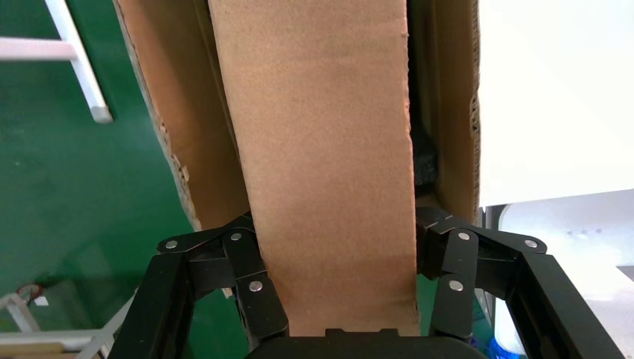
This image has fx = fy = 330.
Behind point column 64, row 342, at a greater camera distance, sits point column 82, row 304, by 68 cm.
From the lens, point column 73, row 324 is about 188 cm away.
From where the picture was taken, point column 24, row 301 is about 160 cm away.
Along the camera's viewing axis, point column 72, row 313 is 184 cm out.
